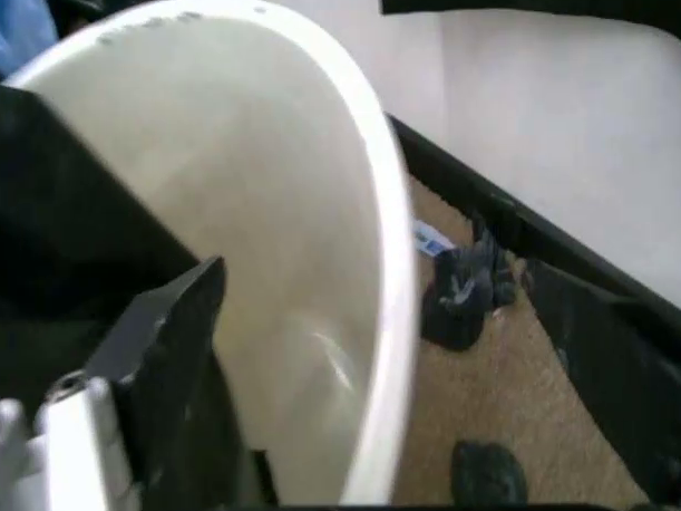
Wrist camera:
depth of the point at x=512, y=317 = 36.8 centimeters
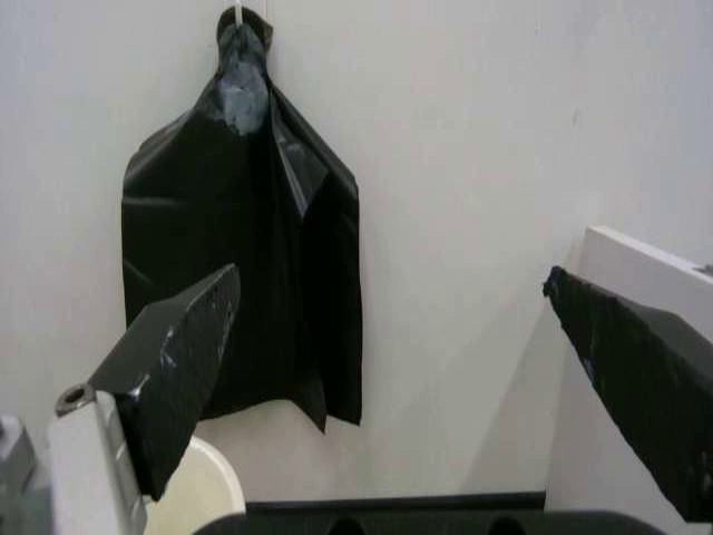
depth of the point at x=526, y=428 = 61.6 centimeters
